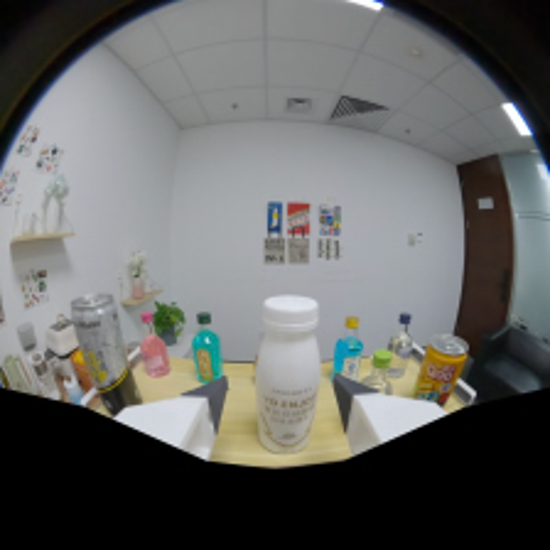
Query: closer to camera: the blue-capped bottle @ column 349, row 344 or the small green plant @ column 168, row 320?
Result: the blue-capped bottle
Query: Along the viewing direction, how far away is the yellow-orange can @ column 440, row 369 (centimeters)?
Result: 15 cm
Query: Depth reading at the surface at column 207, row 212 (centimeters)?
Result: 188 cm
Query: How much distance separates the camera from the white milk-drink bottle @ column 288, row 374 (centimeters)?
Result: 14 cm
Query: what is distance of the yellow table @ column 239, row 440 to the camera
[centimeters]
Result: 17 cm
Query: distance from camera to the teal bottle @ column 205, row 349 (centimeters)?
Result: 25 cm
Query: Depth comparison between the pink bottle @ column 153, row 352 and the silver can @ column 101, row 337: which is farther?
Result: the pink bottle
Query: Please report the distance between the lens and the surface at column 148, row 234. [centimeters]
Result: 148 cm
